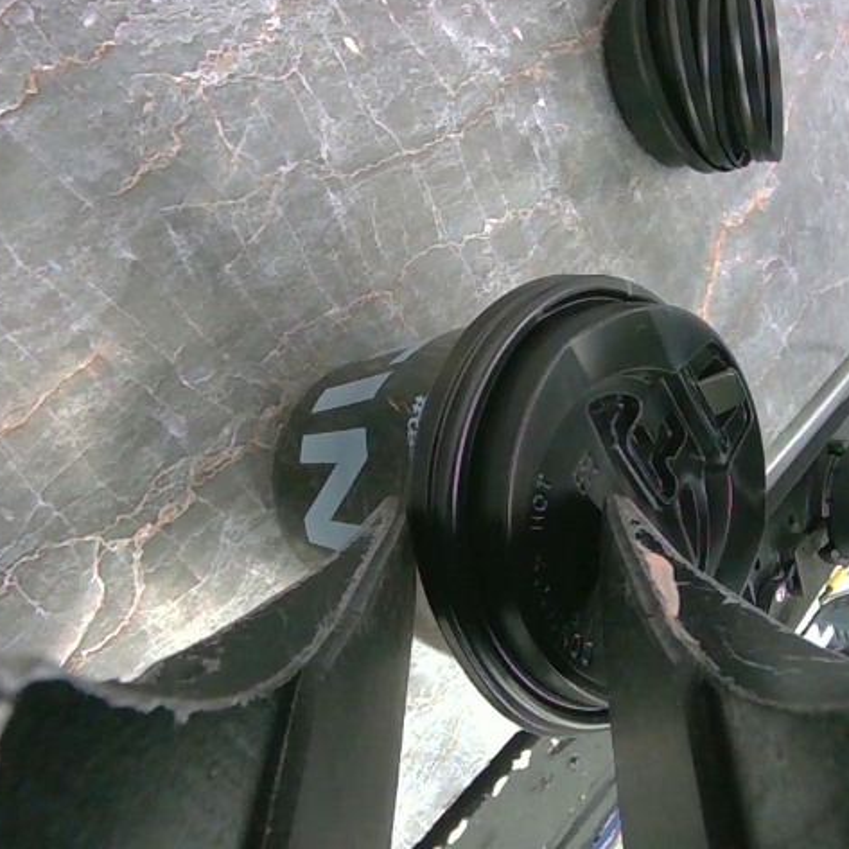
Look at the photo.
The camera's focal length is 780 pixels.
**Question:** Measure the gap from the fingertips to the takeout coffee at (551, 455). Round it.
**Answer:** 2cm

